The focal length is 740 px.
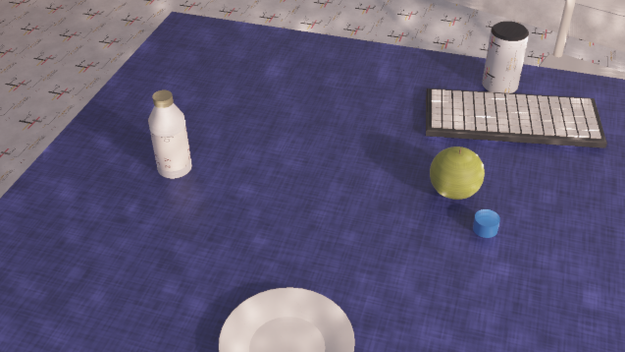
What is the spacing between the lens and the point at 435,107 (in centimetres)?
131.3

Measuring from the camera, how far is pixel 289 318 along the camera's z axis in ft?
3.218

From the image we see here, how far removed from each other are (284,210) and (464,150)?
0.292m

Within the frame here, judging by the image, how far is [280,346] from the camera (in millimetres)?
947

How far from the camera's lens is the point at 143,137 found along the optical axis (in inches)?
50.50

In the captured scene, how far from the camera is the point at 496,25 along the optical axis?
51.90 inches

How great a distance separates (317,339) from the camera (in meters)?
0.954

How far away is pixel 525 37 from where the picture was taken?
4.236 feet

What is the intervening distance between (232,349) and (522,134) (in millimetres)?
632

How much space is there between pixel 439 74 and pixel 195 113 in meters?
0.472

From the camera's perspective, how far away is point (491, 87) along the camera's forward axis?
53.52 inches

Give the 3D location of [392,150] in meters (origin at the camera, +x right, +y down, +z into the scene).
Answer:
(0.136, -0.042, 1.247)

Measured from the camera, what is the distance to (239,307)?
0.977 meters

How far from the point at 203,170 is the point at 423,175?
1.183 feet

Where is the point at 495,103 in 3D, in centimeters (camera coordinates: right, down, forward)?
(32.9, -12.9, 132.2)

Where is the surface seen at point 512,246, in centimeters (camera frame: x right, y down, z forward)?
(29.3, 10.3, 108.0)
